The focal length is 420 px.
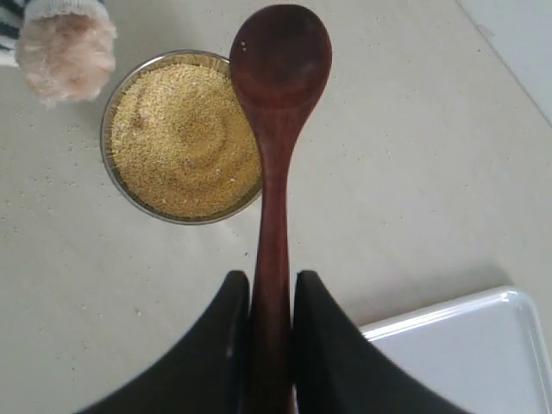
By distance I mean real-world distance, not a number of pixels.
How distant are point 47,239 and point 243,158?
0.595ft

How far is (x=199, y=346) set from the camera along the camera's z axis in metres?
0.08

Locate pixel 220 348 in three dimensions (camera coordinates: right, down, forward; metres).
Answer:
(-0.010, 0.029, 0.078)

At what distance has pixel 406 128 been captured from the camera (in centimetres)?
43.8

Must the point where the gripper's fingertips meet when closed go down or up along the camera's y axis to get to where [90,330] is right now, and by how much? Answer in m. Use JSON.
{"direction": "down", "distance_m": 0.089}

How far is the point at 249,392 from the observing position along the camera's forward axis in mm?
92

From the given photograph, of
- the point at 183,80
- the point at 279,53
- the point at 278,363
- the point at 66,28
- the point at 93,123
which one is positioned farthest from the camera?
the point at 93,123

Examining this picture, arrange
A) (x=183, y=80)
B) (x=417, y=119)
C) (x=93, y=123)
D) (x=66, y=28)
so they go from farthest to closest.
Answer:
(x=417, y=119), (x=93, y=123), (x=183, y=80), (x=66, y=28)

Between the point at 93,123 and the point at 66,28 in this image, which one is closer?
the point at 66,28

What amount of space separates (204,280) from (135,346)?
0.259 feet

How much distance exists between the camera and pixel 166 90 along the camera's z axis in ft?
1.14

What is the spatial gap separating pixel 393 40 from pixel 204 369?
1.441 feet

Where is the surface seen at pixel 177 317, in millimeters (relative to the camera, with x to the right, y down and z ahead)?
(-86, 114, 378)

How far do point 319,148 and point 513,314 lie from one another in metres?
0.26

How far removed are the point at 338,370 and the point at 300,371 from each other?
29 mm

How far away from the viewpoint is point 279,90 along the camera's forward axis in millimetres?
127

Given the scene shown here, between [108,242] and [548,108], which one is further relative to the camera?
[548,108]

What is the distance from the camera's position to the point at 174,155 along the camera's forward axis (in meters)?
0.35

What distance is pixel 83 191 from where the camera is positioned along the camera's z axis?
37.4 cm

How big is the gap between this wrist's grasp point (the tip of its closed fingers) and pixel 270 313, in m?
0.02

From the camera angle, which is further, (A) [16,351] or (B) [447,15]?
(B) [447,15]

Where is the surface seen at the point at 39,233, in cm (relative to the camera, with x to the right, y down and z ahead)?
(-20.0, 3.8, 36.4)

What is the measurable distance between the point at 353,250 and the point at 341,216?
0.03 meters

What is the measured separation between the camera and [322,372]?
0.07m

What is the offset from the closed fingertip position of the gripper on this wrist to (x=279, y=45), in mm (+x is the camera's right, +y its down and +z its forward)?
(2, -75, 7)

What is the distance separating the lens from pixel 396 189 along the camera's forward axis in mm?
429

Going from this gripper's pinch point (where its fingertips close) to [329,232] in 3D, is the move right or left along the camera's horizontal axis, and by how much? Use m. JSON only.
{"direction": "right", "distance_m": 0.054}
